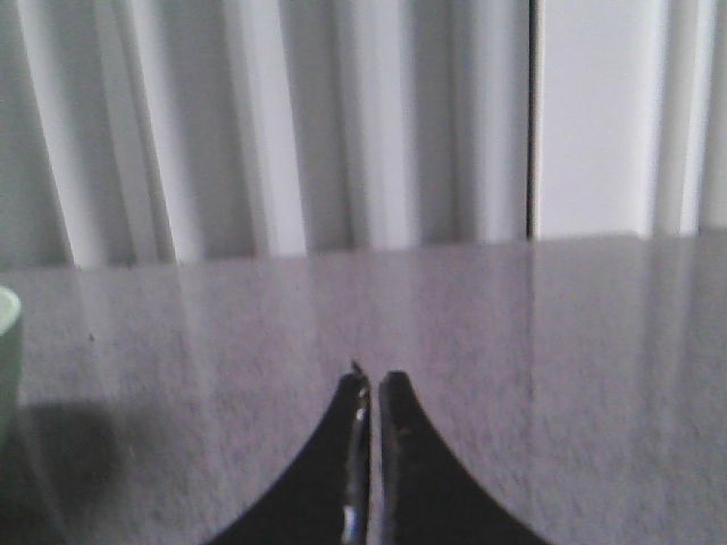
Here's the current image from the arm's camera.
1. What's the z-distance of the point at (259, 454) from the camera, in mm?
300 mm
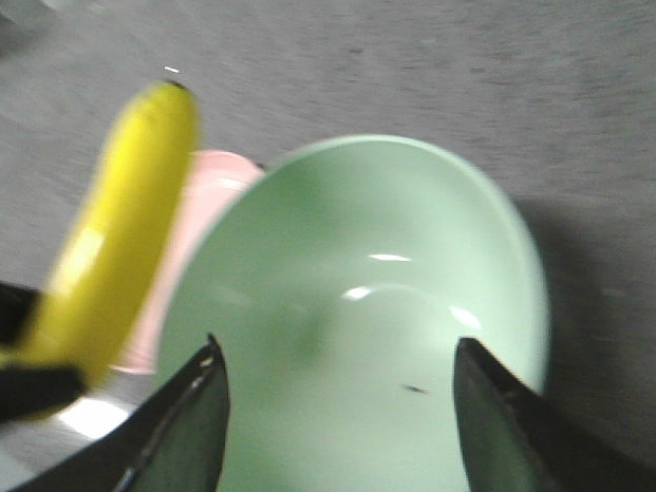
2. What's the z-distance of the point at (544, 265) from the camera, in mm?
296 mm
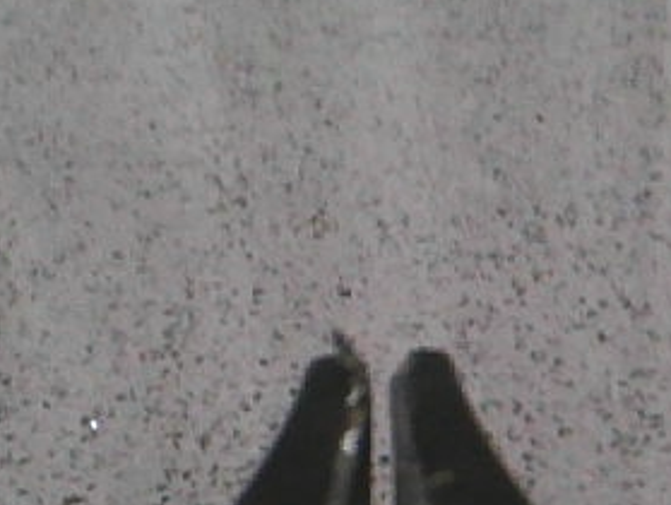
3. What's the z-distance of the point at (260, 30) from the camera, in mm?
382 mm
